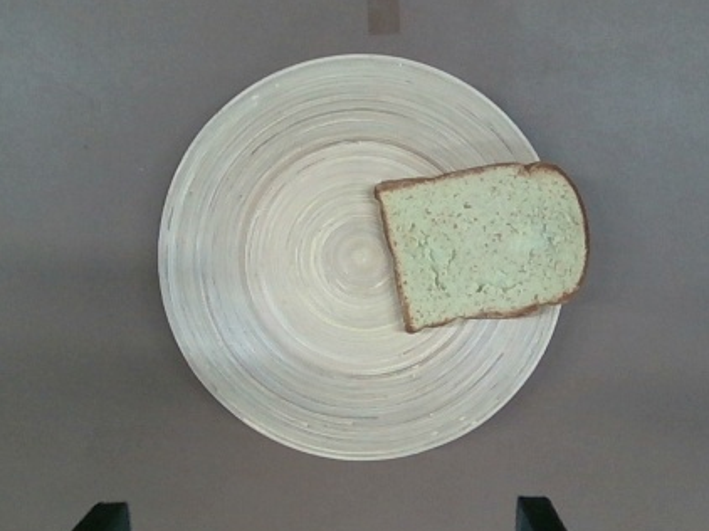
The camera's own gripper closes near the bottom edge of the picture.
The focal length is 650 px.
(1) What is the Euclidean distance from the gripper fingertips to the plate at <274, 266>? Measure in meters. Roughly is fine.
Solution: 0.36 meters
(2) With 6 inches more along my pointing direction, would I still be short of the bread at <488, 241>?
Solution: Yes
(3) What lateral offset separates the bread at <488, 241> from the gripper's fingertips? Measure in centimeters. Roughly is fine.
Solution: Right 10 centimeters
